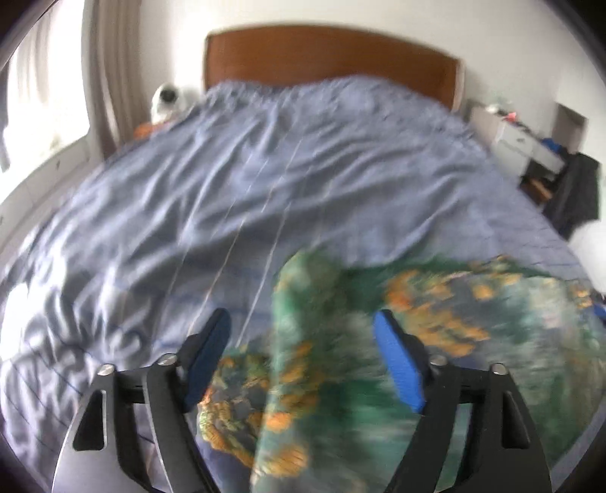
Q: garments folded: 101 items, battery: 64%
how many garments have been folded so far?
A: 101 items
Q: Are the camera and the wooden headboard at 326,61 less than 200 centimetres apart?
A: Yes
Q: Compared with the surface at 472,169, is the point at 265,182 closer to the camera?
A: Yes
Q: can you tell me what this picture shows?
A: a two-fingered gripper is held over a bed with a patterned cloth lying on its cover, with a headboard and some bedroom furniture in the background.
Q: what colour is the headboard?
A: reddish brown
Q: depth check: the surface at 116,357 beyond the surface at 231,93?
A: No
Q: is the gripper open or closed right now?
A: it's open
